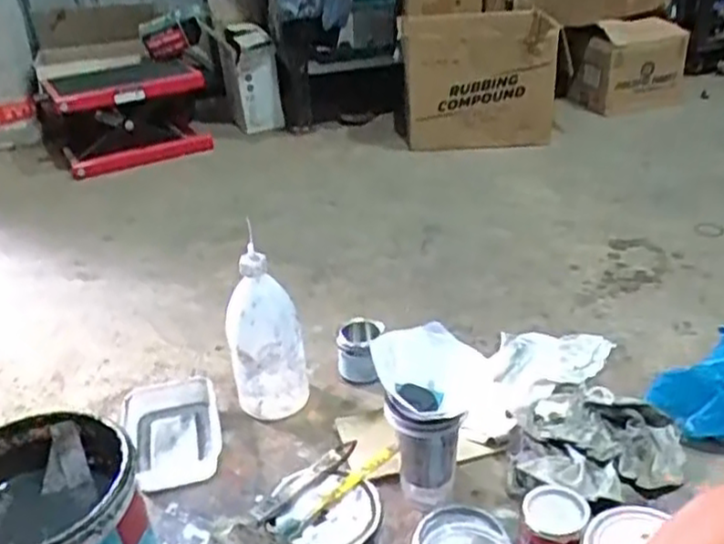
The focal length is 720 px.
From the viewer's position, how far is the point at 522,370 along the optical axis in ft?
3.309

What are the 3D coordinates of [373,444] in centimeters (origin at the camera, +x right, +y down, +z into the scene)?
(1.4, 21.4, 89.1)

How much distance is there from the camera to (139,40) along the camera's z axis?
6.273 feet

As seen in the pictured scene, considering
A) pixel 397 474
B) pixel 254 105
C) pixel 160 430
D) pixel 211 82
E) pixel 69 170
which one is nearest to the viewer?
pixel 397 474

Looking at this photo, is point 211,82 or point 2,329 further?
point 211,82

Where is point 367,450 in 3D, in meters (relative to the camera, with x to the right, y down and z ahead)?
(0.006, 0.221, 0.893)

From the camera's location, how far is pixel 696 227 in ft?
4.265

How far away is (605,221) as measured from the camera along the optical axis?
4.692 feet

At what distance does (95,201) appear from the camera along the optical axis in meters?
1.676

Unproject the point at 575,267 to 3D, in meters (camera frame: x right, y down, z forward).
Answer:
(0.372, -0.007, 1.253)

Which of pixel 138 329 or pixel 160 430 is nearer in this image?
pixel 160 430

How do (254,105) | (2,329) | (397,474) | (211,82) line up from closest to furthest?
(397,474) → (2,329) → (254,105) → (211,82)

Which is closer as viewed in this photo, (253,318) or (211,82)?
(253,318)

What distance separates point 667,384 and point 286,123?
1.507 meters

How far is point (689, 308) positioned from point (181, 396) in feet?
2.717

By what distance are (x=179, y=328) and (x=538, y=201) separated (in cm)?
76.6

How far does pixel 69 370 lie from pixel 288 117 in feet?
4.071

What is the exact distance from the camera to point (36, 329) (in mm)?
1156

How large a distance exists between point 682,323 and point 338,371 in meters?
0.532

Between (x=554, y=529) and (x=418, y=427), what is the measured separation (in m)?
0.164

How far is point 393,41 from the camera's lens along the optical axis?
220.1cm

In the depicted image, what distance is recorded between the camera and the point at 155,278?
1.289 meters

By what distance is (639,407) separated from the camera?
0.880m
